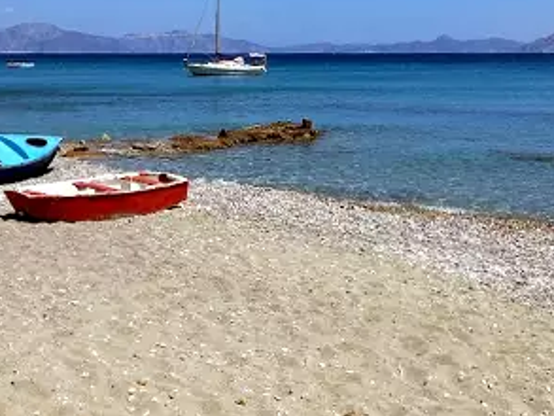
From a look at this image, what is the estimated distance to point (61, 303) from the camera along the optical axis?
1146 centimetres

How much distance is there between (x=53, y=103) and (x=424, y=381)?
60.1m

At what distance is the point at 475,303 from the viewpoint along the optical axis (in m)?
12.4

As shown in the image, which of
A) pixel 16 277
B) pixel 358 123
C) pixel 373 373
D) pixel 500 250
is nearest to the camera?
pixel 373 373

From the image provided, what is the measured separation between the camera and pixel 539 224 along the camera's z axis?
19593 millimetres

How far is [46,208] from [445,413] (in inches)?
438

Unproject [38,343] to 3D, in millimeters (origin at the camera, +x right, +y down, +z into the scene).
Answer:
(-2722, 1533, 9749)

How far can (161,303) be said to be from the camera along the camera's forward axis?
11682 mm

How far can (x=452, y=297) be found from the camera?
41.6ft

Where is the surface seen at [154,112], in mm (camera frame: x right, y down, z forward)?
(-7974, -6201, 54144)

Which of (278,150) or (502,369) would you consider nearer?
(502,369)

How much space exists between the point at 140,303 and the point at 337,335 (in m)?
2.79

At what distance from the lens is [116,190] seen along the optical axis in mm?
18505

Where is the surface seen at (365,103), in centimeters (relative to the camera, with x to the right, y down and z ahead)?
(702, -831, 6613)

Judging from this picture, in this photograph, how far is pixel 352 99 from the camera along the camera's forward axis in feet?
235

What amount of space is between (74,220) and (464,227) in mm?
8361

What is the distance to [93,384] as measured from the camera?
858 cm

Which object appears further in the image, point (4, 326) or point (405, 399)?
point (4, 326)

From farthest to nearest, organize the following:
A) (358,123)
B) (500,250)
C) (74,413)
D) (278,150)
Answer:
1. (358,123)
2. (278,150)
3. (500,250)
4. (74,413)

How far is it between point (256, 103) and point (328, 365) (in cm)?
5696

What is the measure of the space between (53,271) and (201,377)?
5115mm

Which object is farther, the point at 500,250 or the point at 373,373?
the point at 500,250

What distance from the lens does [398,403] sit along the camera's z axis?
8.62 m
